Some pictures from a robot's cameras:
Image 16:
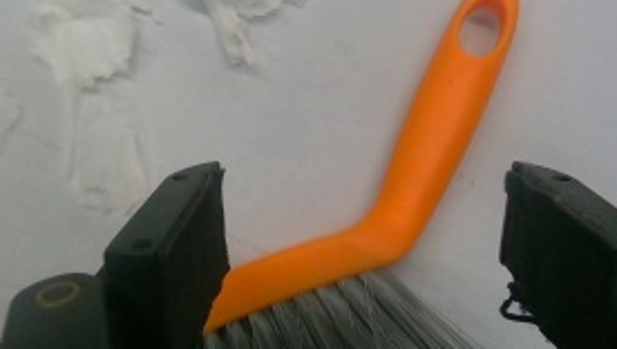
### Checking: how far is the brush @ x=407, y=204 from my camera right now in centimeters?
It's about 16.4 cm away.

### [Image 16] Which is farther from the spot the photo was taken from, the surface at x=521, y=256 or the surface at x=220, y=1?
The surface at x=220, y=1 lies farther out.

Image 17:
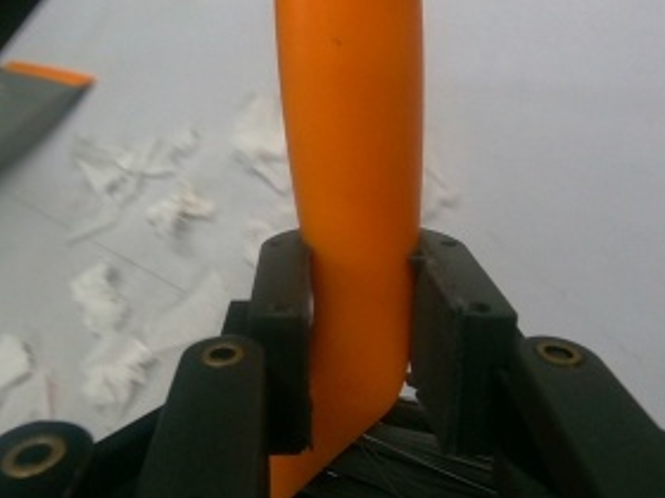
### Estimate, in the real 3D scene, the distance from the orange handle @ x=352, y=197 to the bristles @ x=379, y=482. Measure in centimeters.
That's roughly 15.3 cm.

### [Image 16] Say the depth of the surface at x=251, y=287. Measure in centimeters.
It's about 16.1 cm away.

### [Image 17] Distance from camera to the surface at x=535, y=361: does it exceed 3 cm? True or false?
true

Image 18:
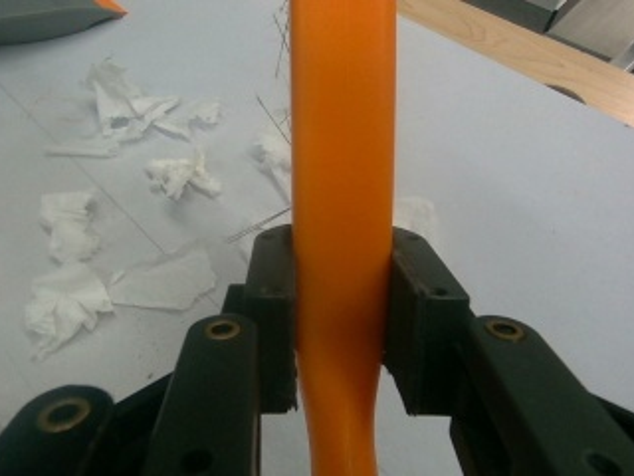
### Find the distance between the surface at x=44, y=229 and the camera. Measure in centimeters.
I'd estimate 25.0 cm.

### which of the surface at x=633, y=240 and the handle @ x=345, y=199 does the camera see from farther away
The surface at x=633, y=240 is further away.

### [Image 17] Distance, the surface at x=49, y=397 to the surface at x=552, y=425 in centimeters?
About 30.8 cm, straight-line.

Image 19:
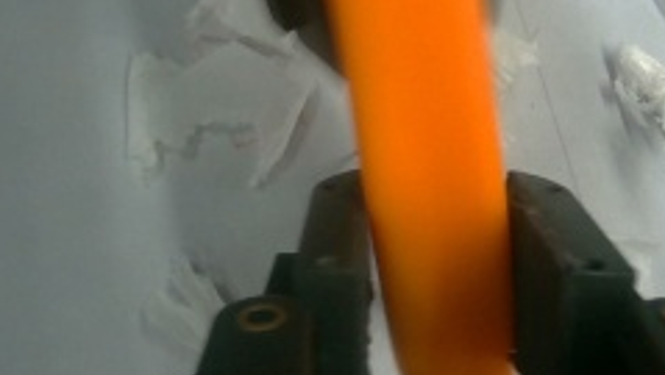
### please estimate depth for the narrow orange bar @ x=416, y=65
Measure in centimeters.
That's 8.4 cm.

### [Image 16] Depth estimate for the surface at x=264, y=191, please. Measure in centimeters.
18.5 cm.

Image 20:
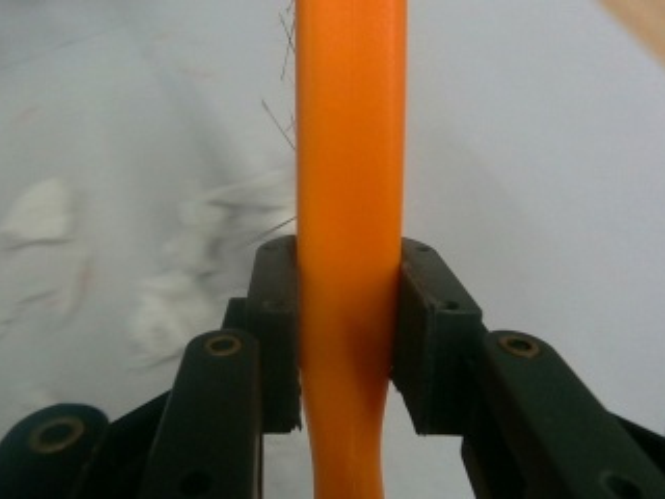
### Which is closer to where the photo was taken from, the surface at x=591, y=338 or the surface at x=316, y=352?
The surface at x=316, y=352 is closer to the camera.

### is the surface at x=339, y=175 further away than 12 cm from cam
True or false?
false

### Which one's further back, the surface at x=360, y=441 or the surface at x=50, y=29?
The surface at x=50, y=29, I'd say.

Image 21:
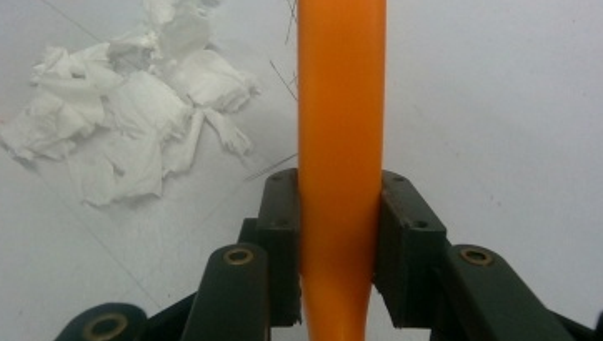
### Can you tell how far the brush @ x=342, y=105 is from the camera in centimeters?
That's 8.6 cm.

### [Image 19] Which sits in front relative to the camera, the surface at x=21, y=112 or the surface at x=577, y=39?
The surface at x=21, y=112 is closer.

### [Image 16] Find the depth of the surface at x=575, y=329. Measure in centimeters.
It's roughly 7.7 cm from the lens.

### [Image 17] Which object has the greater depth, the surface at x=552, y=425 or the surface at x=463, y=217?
My answer is the surface at x=463, y=217.

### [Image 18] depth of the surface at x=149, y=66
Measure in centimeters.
The camera is 33.8 cm from the surface at x=149, y=66.

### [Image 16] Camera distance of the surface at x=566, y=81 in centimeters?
Close to 17.9 cm.

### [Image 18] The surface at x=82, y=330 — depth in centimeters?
21.5 cm from the camera.

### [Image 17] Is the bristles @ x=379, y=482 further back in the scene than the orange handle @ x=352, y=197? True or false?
true

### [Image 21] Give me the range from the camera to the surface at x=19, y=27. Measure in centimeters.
Approximately 28.7 cm.

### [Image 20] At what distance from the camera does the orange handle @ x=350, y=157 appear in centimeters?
It's roughly 8.6 cm from the lens.

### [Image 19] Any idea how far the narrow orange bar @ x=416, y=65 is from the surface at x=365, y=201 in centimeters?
Around 2.4 cm, point to point.

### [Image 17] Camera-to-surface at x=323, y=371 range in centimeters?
Close to 9.9 cm.

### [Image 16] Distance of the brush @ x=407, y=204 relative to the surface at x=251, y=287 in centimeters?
Roughly 5.9 cm in a straight line.

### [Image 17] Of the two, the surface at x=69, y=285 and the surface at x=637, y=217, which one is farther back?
The farther one is the surface at x=69, y=285.

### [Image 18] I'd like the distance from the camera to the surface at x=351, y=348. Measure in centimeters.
Its depth is about 9.4 cm.

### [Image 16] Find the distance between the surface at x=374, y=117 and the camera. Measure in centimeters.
About 18.5 cm.

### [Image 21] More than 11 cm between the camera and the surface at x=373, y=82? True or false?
false

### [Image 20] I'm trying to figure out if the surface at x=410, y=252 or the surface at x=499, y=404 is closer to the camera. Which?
The surface at x=499, y=404 is nearer.

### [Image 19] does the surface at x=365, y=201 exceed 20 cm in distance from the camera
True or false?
false

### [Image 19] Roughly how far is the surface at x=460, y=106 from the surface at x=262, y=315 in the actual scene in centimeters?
Around 4.0 cm, point to point.

